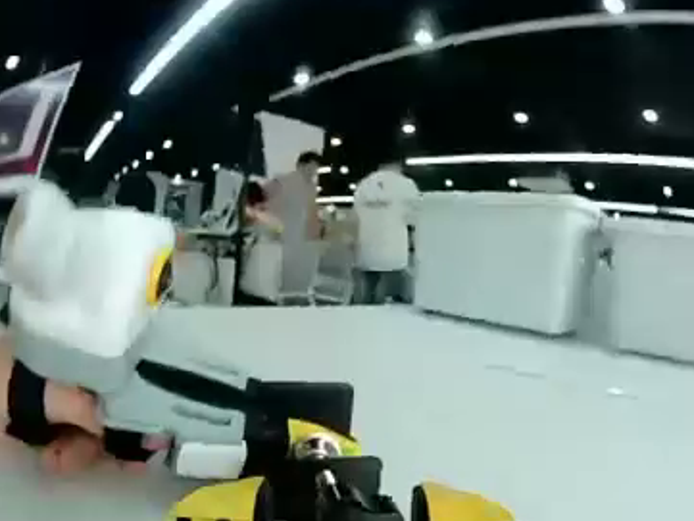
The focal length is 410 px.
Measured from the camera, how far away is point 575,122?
3.903 meters

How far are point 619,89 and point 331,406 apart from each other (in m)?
4.336

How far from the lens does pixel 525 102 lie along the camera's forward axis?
3.897 metres

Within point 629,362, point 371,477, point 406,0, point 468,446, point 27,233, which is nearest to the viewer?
point 27,233

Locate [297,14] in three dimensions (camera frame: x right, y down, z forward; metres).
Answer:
(-0.434, -2.171, 3.085)

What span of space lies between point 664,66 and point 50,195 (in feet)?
13.506

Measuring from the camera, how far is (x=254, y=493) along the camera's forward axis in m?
0.089

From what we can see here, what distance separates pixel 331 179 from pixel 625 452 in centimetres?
499.6

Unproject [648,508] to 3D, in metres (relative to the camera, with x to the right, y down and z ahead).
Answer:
(0.171, 0.136, 0.148)

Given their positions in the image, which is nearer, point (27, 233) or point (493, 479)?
point (27, 233)

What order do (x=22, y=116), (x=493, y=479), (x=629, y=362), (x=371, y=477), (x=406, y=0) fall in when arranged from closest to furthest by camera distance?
1. (x=371, y=477)
2. (x=493, y=479)
3. (x=629, y=362)
4. (x=22, y=116)
5. (x=406, y=0)

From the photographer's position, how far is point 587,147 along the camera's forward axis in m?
4.130

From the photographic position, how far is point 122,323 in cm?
14.1

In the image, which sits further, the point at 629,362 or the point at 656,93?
the point at 656,93

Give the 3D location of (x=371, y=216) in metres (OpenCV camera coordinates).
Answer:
(0.184, -0.328, 2.991)

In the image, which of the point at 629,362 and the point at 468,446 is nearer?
the point at 468,446

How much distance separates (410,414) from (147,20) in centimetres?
389.9

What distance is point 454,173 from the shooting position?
4960 mm

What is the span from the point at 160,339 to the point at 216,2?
10.248ft

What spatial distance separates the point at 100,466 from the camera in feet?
0.543

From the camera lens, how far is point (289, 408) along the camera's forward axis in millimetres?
197

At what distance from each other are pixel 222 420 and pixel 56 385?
0.079 meters

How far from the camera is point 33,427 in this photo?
0.137m
